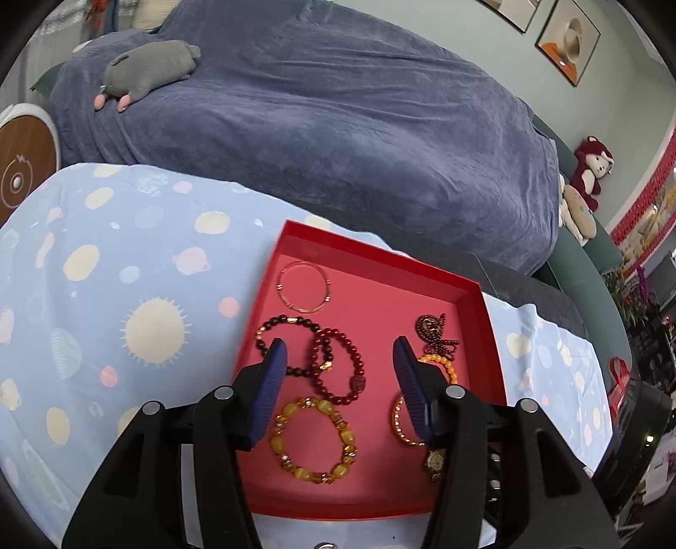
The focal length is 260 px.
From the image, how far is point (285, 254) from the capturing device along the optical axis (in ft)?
0.897

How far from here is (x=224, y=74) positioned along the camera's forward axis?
76.5 cm

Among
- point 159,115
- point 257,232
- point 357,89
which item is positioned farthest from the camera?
point 357,89

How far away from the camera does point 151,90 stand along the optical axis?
1.811 ft

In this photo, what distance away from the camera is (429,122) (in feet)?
2.943

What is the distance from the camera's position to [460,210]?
803 millimetres

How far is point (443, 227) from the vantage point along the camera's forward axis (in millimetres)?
836

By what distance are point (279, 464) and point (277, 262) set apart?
0.630 feet

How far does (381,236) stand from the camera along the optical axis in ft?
1.185

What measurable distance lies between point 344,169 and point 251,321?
625 millimetres

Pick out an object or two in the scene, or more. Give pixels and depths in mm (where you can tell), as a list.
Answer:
- small silver ring [325,546]
- red tray [380,262]: 274 mm
- blue-covered sofa [338,127]: 701 mm
- dark red bead bracelet [338,365]
- black bead bracelet [271,334]
- thin pink bangle [303,287]

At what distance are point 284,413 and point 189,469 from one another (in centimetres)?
9.1

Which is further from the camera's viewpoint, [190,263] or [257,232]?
[257,232]

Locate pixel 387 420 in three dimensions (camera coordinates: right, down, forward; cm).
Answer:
(4.3, 12.8, 20.0)

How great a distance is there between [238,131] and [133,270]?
567mm

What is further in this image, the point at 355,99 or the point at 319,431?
the point at 355,99

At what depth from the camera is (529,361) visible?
0.922 ft

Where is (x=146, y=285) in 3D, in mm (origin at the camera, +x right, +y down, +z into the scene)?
(-184, 11, 200)
